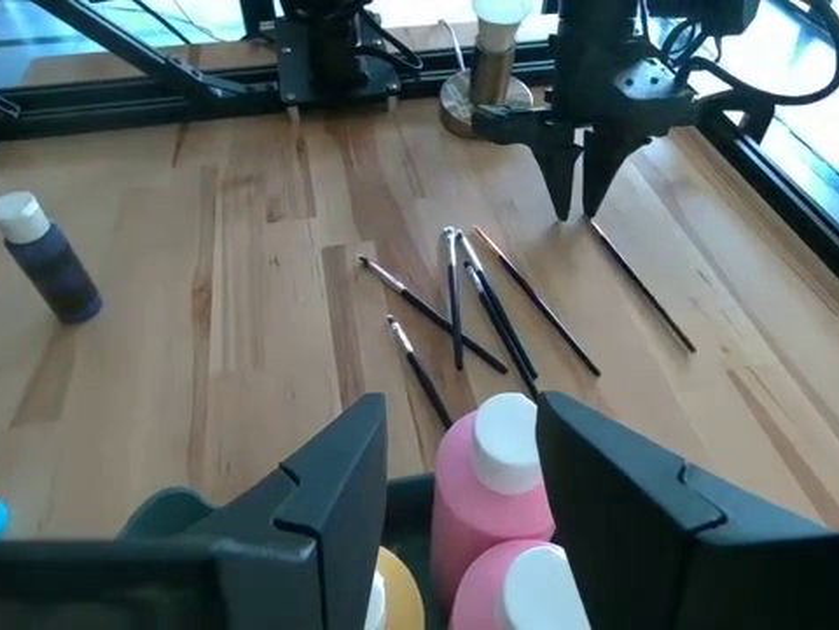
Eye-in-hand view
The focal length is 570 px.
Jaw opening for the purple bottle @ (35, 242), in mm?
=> 32 mm
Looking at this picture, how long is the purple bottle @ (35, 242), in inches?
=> 4.0 in
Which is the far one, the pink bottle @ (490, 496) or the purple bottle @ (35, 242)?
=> the purple bottle
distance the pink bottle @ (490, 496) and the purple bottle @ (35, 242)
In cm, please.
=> 34.2 cm
